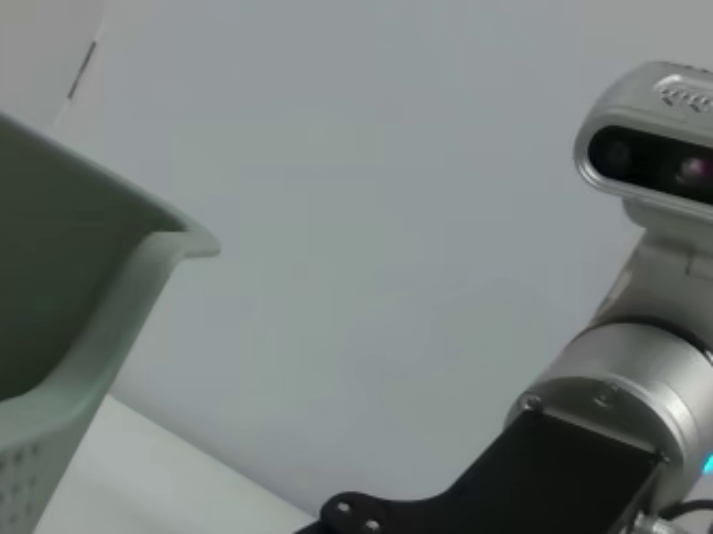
From the surface at (124, 11) to the surface at (7, 203) it is 557 millimetres.
The camera's distance to the surface at (192, 439) comes out to 871 millimetres.
Seen from the camera, the surface at (473, 411) lies at a depth of 836 millimetres.
The image puts the surface at (124, 11) at a depth of 878 millimetres.
The surface at (7, 203) is at a depth of 347 millimetres.
The depth of the surface at (469, 420) is 836 millimetres.
From the lens, the surface at (294, 366) is about 857 millimetres away.
The depth of the surface at (20, 401) is 243 millimetres.
